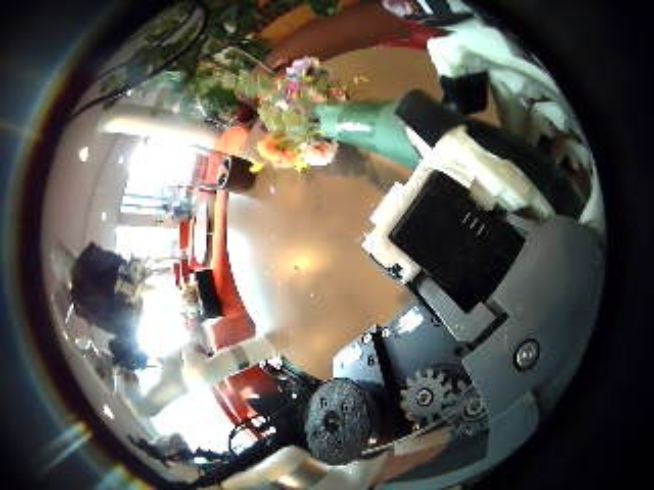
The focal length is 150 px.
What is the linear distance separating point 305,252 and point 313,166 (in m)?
0.183

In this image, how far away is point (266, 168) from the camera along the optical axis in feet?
1.363

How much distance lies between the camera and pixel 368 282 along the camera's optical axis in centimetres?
23.7

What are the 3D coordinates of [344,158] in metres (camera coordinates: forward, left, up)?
(0.266, -0.042, 0.155)

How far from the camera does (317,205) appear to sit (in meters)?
0.300

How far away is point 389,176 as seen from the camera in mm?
219

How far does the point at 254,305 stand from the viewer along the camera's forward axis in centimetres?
43.7

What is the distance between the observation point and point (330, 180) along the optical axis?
0.284 m

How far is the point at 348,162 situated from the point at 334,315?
284mm

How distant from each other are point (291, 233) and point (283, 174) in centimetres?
15.8

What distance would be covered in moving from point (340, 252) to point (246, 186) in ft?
1.246

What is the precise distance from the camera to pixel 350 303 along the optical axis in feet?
0.834

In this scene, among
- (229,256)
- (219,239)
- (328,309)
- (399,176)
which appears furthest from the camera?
(219,239)

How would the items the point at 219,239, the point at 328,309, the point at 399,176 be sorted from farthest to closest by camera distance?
the point at 219,239, the point at 328,309, the point at 399,176

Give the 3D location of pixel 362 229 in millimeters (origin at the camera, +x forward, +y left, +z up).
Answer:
(245, -66, 19)

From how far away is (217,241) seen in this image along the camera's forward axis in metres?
0.942

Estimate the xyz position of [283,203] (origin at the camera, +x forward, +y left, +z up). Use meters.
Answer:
(0.362, 0.094, 0.092)

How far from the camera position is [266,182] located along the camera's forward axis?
410mm

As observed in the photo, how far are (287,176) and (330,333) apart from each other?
0.365m

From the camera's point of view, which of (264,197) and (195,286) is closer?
(264,197)

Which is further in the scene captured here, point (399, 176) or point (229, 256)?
point (229, 256)

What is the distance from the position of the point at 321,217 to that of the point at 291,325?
26.4 cm

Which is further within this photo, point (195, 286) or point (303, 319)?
point (195, 286)
